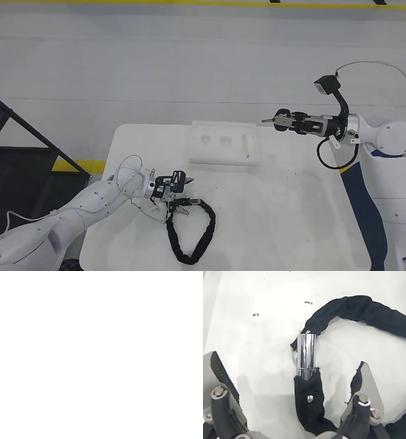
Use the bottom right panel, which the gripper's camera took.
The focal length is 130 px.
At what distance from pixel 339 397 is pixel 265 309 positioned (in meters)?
0.156

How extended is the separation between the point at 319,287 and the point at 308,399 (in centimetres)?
17.5

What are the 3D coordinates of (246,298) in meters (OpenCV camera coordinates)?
(-0.092, -0.089, 0.201)

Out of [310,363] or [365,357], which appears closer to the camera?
[310,363]

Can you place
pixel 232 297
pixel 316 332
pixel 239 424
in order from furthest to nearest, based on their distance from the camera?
pixel 232 297
pixel 316 332
pixel 239 424

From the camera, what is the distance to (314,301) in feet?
0.661

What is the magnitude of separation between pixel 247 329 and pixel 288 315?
0.061 metres

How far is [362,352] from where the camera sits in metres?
0.171

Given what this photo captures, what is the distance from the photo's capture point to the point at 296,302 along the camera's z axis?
20.0 centimetres

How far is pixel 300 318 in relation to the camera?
188 mm

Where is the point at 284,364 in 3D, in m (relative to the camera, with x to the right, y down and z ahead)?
(-0.025, 0.011, 0.162)

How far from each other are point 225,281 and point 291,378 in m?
0.206

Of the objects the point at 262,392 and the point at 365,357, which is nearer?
the point at 262,392

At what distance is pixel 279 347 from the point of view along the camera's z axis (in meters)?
0.170

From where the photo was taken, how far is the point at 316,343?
17.4cm

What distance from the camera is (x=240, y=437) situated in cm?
5.7

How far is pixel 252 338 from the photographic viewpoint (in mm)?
174

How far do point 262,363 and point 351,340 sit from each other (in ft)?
0.392

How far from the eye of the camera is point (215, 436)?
75 mm

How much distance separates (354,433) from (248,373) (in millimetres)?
130

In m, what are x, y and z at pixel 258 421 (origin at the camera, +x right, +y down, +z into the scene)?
(-0.050, 0.072, 0.136)

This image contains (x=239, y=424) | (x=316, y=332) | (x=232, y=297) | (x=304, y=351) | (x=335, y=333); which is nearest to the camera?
(x=239, y=424)

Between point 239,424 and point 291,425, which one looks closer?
point 239,424
